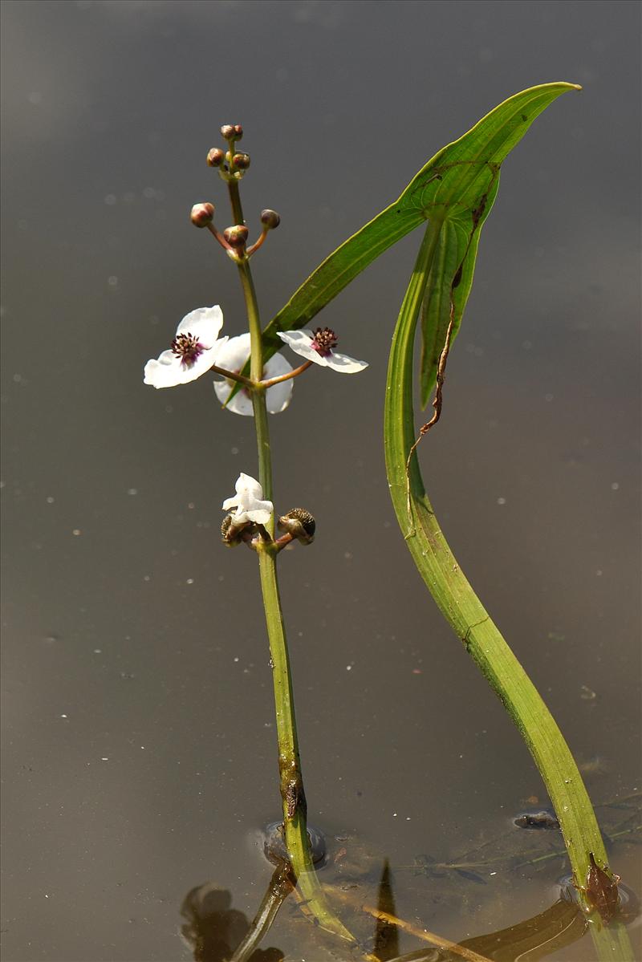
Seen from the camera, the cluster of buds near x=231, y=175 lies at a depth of 36.7 cm.
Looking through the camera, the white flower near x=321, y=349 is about 38.2 cm away.
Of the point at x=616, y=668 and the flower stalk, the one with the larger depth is the point at x=616, y=668.
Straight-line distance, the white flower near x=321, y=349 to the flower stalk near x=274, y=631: 7.1 cm.
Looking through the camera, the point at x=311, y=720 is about 44.9 cm away.
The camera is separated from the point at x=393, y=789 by 42.6 cm.
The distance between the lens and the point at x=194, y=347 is 37.6 cm.
